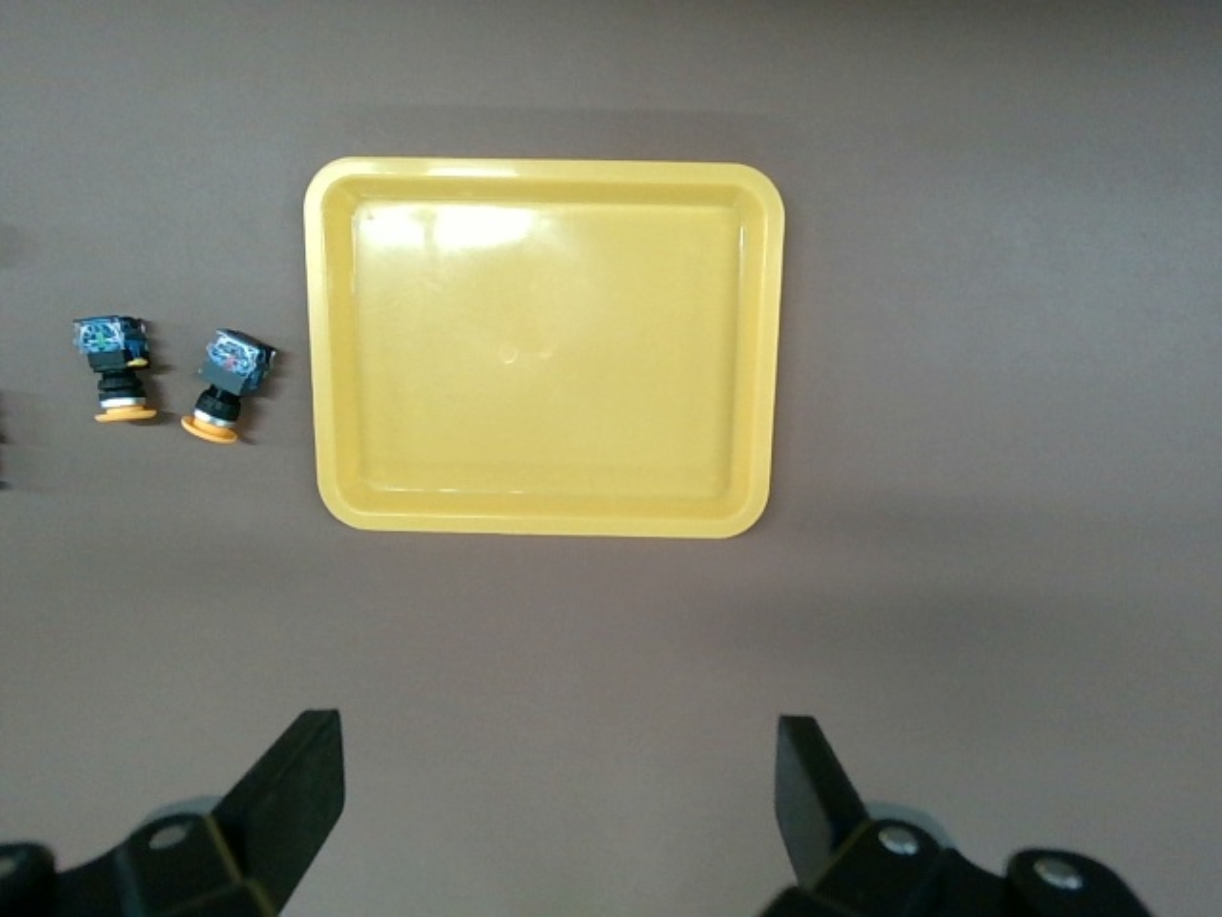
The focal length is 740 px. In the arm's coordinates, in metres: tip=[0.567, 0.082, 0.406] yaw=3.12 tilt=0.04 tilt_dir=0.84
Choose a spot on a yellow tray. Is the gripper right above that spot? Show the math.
Yellow tray: pixel (545, 335)
Where the gripper would land: (611, 459)
Offset right in the picture ≈ -0.048 m
Offset up in the picture ≈ 0.095 m
Picture right, in the arm's axes = (cos(yaw), sin(yaw)) = (cos(3.12), sin(3.12)) = (-1.000, 0.022)
Picture up, in the arm's axes = (-sin(yaw), cos(yaw)) = (-0.022, -1.000)
Move = offset right × picture right + offset up × picture up = -0.048 × (-1.000, 0.022) + 0.095 × (-0.022, -1.000) = (0.046, -0.096) m
Target = tip + move = (0.567, 0.082) + (0.046, -0.096) = (0.613, -0.014) m
Distance to move = √(0.046² + (-0.096)²) = 0.106 m
Lined up (within 0.02 m)? 0.106 ≥ 0.02, so no
